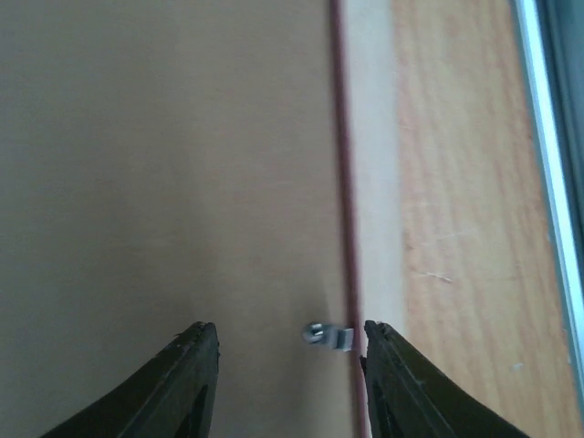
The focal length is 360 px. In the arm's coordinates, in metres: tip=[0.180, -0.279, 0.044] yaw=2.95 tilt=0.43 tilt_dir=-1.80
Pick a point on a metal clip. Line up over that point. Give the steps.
Metal clip: at (338, 338)
Going straight down, the gripper lands at: (290, 308)
Offset right in the picture ~ 0.017 m
Offset up in the picture ~ -0.009 m
Picture right, in the arm's axes = (cos(yaw), sin(yaw)) = (cos(2.95), sin(2.95)) = (-0.982, 0.190)
Picture up, in the arm's axes = (-sin(yaw), cos(yaw)) = (-0.190, -0.982)
Move = offset right * picture right + offset up * picture up = 0.017 * (-0.982, 0.190) + (-0.009) * (-0.190, -0.982) = (-0.015, 0.012) m
Target = tip + move = (0.180, -0.279) + (-0.015, 0.012) = (0.165, -0.267) m
Length of the move = sqrt((-0.015)**2 + 0.012**2) = 0.019 m
Lined up before the move (within 0.02 m)? 0.019 < 0.02, so yes
